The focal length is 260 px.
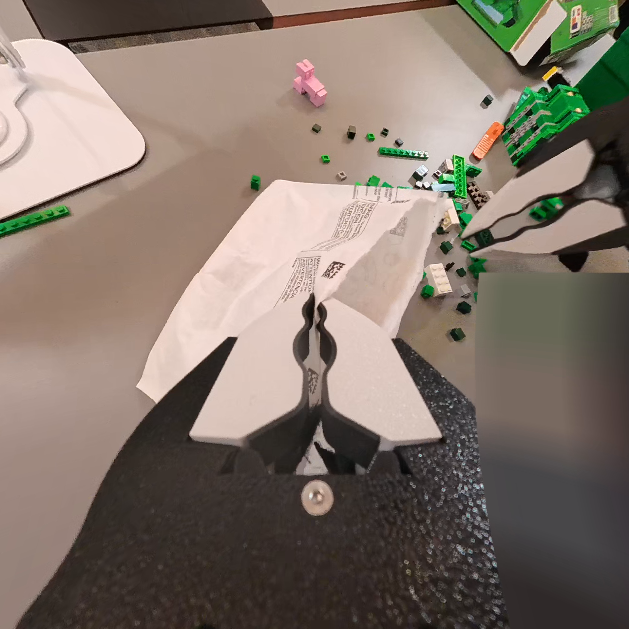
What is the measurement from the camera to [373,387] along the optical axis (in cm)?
7.7

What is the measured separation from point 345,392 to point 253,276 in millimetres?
142

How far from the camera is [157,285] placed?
0.22m

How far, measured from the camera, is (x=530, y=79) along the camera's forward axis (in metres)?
0.43

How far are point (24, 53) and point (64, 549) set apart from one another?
41.3 cm

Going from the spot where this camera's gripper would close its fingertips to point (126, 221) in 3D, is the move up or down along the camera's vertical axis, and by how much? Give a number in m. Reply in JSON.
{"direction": "up", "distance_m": 0.070}

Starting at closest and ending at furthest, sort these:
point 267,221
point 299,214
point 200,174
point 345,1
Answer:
point 299,214
point 267,221
point 200,174
point 345,1

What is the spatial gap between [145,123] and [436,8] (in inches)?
20.09

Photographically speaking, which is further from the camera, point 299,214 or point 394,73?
point 394,73

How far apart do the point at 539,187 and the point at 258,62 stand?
33.2cm

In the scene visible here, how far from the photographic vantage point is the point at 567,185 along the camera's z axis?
0.628 ft

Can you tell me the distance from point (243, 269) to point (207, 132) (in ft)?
0.57

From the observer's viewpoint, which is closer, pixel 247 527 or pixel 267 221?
pixel 247 527

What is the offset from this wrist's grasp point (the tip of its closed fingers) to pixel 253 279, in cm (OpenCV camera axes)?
(-4.5, -1.7, 5.1)

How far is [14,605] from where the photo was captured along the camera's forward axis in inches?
5.89

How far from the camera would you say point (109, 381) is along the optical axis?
191 mm

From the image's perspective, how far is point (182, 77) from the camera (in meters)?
0.28

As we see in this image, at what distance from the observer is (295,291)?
0.477ft

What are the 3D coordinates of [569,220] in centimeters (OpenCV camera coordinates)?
(18.8, -6.9, 19.5)

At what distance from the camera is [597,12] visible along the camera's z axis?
422 mm

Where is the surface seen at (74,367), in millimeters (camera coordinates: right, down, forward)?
(-172, 38, 189)

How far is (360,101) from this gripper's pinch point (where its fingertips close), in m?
0.33

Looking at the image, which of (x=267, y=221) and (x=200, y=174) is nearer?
(x=267, y=221)

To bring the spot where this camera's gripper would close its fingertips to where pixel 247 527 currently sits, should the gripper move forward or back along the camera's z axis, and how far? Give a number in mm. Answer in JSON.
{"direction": "back", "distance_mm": 98}

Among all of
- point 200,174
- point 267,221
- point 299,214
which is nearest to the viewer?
point 299,214

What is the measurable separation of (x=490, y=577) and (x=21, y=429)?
0.847 feet

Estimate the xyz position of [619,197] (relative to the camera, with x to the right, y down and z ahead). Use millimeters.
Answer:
(214, -82, 185)
